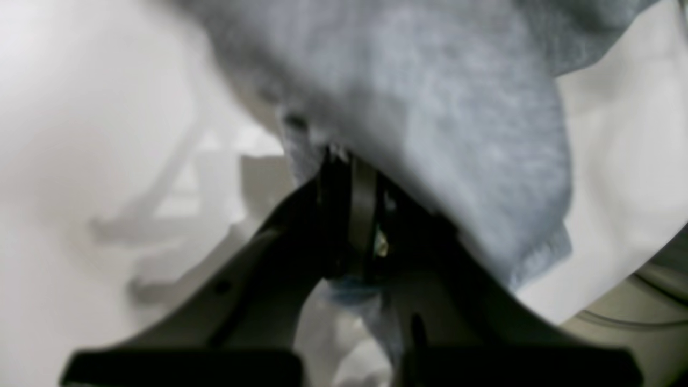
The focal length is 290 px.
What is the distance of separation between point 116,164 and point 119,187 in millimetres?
11

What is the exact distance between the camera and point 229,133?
14.3 centimetres

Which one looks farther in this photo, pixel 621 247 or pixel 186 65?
pixel 621 247

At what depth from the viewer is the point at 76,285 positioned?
15.0 centimetres

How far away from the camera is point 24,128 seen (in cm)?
12.8

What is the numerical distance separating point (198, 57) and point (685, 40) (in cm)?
27.8

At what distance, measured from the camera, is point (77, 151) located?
13.4 centimetres

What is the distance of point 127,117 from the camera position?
5.29 inches

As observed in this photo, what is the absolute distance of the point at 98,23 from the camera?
12.5 centimetres

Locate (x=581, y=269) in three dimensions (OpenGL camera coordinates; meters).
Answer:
(0.158, -0.049, -0.196)

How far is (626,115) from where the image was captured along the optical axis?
0.577 ft

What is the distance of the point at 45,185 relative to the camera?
135 millimetres

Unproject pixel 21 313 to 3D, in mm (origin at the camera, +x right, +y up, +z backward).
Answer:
(-173, -62, -150)

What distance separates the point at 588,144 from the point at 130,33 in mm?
251

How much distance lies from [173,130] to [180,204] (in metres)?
0.036

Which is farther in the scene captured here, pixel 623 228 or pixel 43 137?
pixel 623 228

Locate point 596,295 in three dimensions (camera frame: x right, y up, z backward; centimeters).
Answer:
(17.4, -7.0, -20.3)

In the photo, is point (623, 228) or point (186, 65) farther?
point (623, 228)

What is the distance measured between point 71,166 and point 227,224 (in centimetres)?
7.5

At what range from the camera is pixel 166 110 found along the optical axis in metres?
0.136

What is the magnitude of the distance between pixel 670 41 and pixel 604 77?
5.0cm
